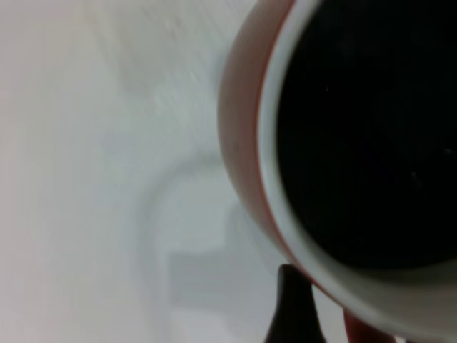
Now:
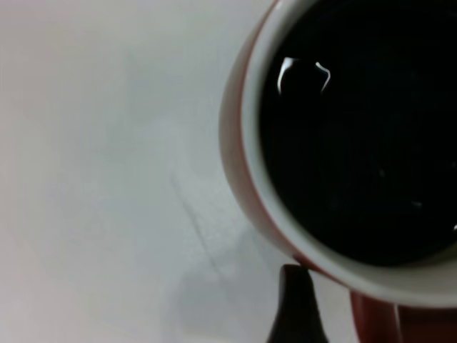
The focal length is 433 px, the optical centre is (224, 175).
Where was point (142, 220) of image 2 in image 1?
out of view
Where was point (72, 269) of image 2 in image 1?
out of view
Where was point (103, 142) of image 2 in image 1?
out of view
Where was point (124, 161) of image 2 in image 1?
out of view
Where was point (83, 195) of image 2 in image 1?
out of view
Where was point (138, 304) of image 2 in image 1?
[9, 41]
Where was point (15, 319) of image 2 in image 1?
out of view
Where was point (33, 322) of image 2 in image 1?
out of view
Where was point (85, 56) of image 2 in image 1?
out of view
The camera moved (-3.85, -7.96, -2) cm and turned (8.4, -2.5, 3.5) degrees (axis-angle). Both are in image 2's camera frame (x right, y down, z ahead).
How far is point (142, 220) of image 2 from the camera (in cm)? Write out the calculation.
In image 1: out of view, so can't triangulate
Estimated depth ≈ 19.7 cm
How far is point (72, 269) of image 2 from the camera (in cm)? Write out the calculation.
In image 1: out of view, so can't triangulate
Estimated depth ≈ 19.7 cm
